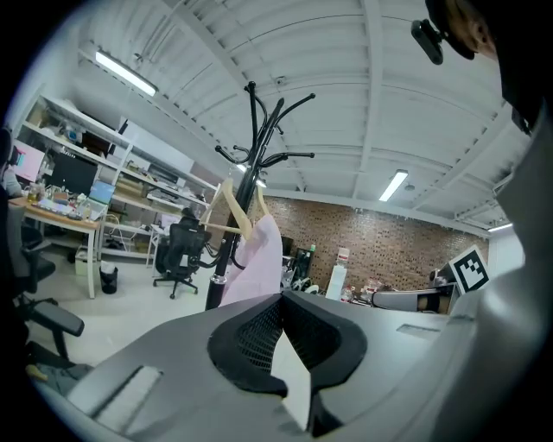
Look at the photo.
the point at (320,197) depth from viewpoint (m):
3.36
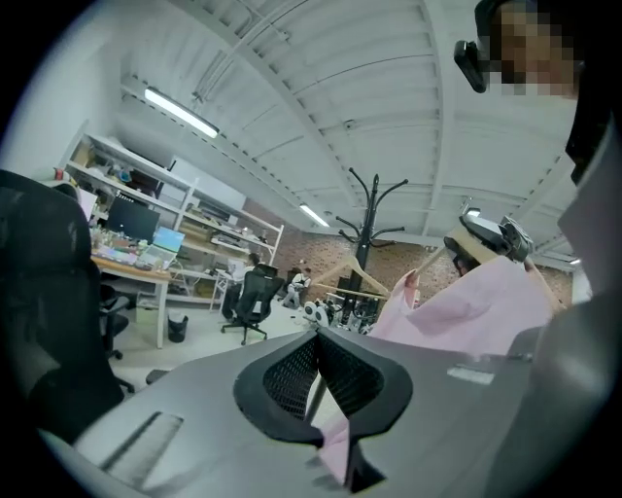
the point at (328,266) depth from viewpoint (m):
4.06
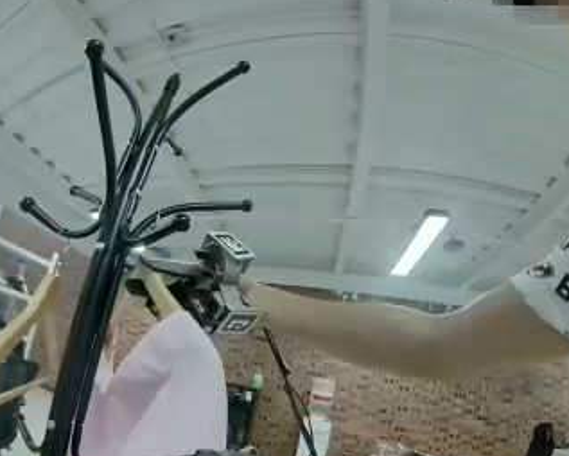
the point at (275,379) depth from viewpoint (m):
2.78
